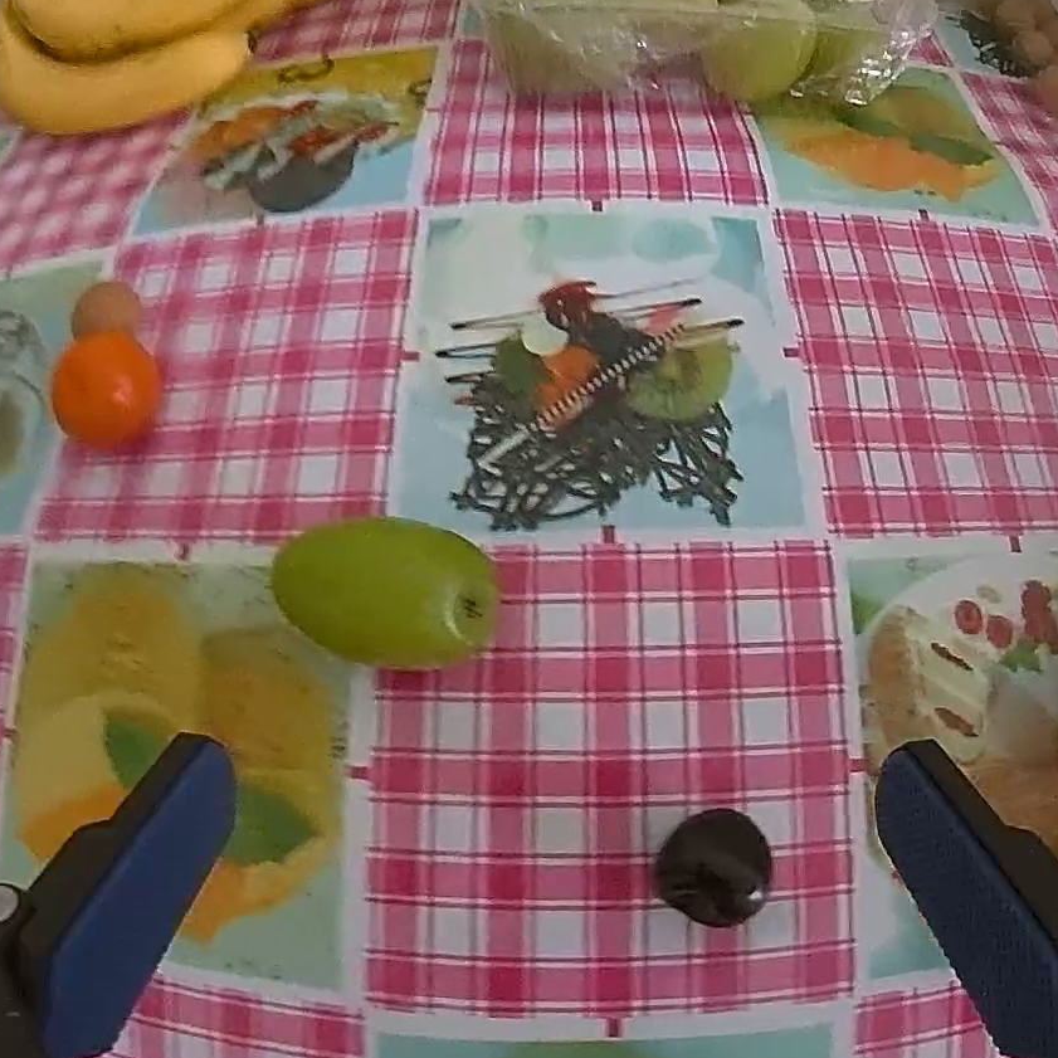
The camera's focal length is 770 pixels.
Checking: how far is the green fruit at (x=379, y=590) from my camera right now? Around 17.1 centimetres
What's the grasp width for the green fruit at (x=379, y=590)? Around 3.5 centimetres
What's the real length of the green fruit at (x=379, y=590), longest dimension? Around 5.5 centimetres
